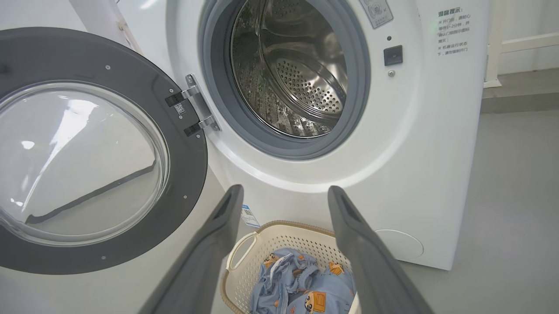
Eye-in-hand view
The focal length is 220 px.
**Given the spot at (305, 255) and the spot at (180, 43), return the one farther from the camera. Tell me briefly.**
It's the spot at (305, 255).

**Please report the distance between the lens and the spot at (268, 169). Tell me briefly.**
Estimated at 20.1 inches.

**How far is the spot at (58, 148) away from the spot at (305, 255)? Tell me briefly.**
The distance is about 21.1 inches.

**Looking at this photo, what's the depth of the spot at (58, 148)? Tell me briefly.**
Somewhere near 14.2 inches.

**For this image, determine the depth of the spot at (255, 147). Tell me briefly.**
Roughly 19.2 inches from the viewpoint.

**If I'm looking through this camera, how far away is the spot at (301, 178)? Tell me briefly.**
It's about 18.8 inches away.

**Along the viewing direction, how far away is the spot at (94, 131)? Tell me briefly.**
Its depth is about 14.8 inches.

